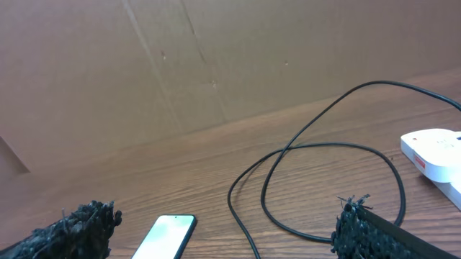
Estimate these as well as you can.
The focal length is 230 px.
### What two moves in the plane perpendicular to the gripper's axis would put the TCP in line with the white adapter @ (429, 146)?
Right 229 millimeters / down 58 millimeters.

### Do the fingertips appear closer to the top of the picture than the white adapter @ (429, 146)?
Nope.

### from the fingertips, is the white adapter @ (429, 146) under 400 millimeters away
Yep.

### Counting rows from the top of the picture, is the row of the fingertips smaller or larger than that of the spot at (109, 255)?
Smaller.

